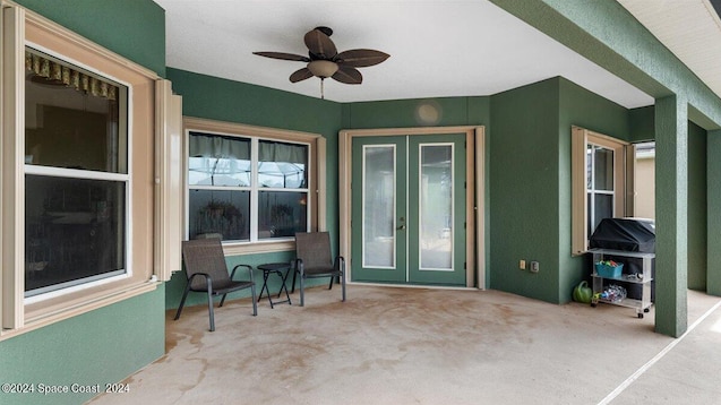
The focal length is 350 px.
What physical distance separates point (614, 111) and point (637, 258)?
2305 mm

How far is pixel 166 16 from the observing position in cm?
294

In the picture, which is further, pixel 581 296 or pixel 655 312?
pixel 581 296

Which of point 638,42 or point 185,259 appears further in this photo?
point 185,259

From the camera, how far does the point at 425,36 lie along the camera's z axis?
10.7 ft

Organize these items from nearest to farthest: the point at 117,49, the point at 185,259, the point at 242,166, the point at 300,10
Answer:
1. the point at 117,49
2. the point at 300,10
3. the point at 185,259
4. the point at 242,166

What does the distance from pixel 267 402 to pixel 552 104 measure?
14.3 ft

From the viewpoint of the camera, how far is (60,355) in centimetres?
200

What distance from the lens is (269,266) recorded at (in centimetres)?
433

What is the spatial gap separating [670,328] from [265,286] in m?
4.19

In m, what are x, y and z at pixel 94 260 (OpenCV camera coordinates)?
(-1.77, 0.39, 2.36)

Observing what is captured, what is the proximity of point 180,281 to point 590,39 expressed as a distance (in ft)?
14.4

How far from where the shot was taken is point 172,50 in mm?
3569

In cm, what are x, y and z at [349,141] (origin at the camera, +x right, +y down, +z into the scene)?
(-17, -92, 539)

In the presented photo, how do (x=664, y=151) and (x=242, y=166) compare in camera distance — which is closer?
(x=664, y=151)

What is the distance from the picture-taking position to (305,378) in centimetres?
245

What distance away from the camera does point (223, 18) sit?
2.96 meters

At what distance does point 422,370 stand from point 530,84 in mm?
3794

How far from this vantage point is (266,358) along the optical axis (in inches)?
109

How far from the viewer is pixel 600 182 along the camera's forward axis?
5.01 meters

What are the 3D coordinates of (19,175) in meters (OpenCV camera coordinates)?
(-1.64, -0.13, 1.70)

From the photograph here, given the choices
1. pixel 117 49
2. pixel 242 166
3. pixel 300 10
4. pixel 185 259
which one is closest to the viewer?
pixel 117 49

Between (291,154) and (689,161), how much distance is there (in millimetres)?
5733
